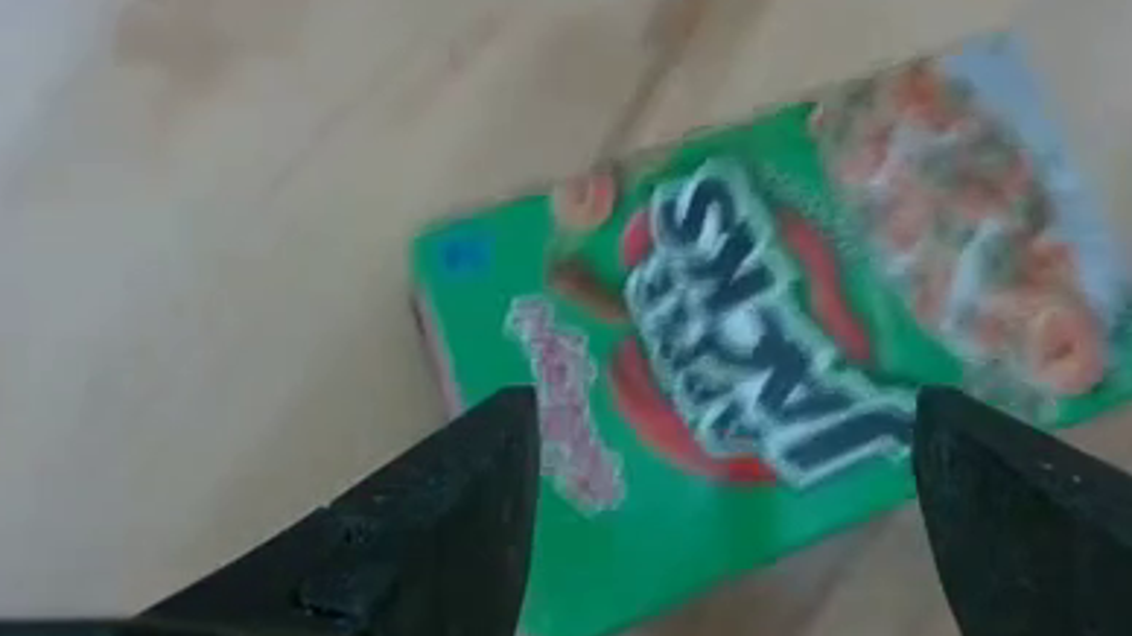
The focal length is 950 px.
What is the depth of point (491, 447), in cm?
8.7
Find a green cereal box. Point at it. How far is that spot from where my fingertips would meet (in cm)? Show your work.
Where the fingertips would meet: pixel (731, 427), depth ~ 11.0 cm
Green cereal box: pixel (853, 252), depth ~ 16.3 cm
Forward = object depth - fingertip depth = 16.3 - 11.0 = 5.3 cm
Right of the fingertips ~ 2.6 cm
Down from the fingertips ~ -2.1 cm
Total distance = sqrt(forward**2 + right**2 + down**2) = sqrt(5.3**2 + 2.6**2 + (-2.1)**2) = 6.3 cm
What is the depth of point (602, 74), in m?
0.22
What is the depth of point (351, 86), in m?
0.21
